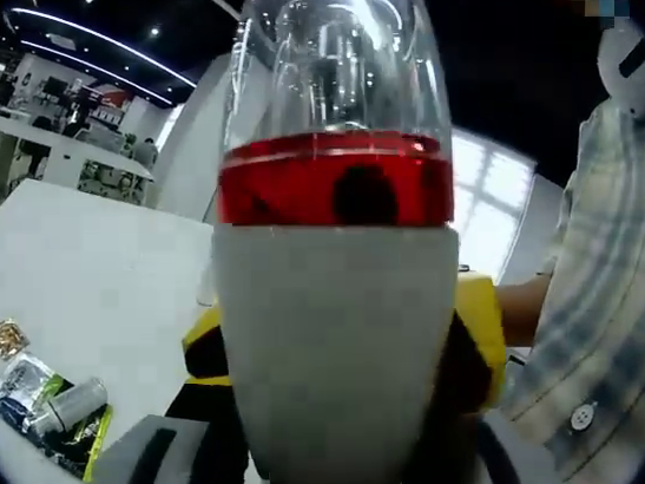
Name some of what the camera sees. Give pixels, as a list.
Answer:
- bottle (337, 339)

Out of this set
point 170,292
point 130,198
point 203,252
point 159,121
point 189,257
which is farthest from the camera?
point 159,121

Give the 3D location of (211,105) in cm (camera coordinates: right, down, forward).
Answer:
(-124.7, -155.1, 232.2)

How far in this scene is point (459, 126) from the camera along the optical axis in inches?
98.00

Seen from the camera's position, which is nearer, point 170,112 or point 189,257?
point 189,257

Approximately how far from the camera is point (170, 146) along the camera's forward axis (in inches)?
95.28

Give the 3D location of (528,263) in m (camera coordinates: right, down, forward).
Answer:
(2.196, 0.215, 1.975)

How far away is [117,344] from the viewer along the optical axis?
0.832ft

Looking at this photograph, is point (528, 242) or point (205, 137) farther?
point (205, 137)

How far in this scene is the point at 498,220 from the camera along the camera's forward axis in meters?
2.214

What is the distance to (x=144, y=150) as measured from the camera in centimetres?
307.4

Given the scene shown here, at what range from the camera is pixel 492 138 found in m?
2.302

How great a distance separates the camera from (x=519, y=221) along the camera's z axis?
6.887 ft

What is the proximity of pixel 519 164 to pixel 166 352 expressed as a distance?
3308 millimetres

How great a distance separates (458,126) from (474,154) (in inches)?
16.23

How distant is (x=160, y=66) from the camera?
3.091 m

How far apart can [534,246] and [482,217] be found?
2.320ft

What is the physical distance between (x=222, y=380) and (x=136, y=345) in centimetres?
33.5
